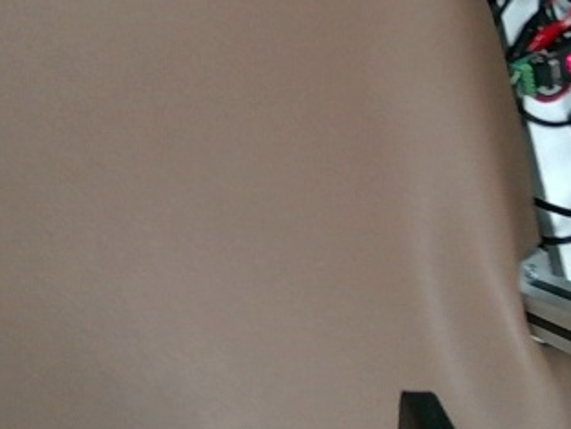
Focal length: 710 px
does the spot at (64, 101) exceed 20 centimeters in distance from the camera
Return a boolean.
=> True
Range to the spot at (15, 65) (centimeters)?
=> Roughly 42.9 centimeters from the viewpoint.
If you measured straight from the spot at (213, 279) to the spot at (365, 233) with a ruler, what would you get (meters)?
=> My estimate is 0.120 meters.
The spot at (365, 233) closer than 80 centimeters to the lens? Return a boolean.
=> True
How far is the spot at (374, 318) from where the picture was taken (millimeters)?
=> About 551 millimeters.
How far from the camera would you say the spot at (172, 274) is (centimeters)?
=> 48.9 centimeters, roughly.
